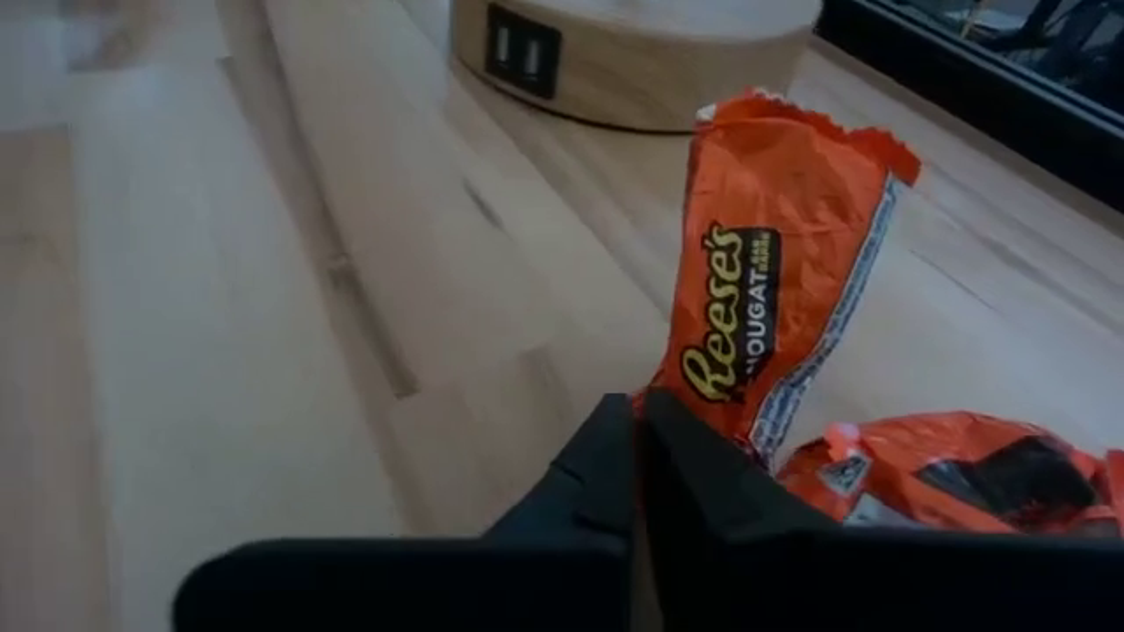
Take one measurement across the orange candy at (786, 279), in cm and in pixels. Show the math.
Actual size ≈ 3.2 cm
Edge pixels: (682, 230), (853, 311)
Size in pixels = √((853 - 682)² + (311 - 230)²) = 189 px
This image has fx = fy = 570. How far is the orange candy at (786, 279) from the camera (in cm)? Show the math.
Depth = focal length × actual size / size in pixels = 570 × 3.2 / 189 = 9.7 cm
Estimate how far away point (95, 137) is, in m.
0.16
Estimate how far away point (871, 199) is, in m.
0.09
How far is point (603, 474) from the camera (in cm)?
7.2
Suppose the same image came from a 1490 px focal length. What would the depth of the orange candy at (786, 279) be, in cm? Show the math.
Depth = focal length × actual size / size in pixels = 1490 × 3.2 / 189 = 25.2 cm
